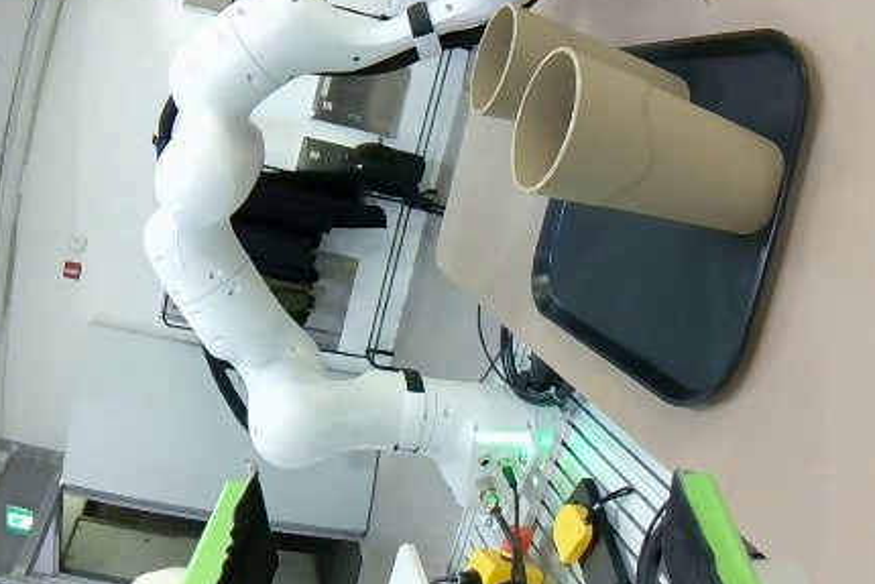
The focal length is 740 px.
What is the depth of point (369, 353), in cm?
446.0
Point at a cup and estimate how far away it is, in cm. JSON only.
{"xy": [605, 139], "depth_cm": 38.2}
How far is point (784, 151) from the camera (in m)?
0.436
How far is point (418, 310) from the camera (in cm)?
431.5
